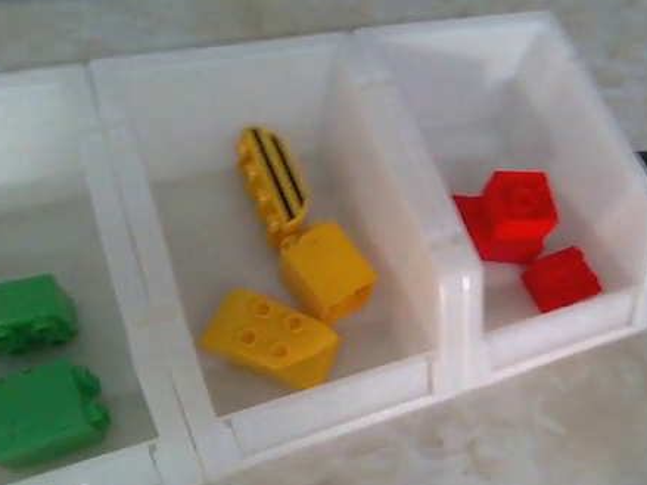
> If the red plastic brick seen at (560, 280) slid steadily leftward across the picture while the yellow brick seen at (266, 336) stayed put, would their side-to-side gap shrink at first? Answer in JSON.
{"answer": "yes"}
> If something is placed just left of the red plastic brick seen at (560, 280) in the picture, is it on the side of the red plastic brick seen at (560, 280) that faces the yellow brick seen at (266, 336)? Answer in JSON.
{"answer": "yes"}
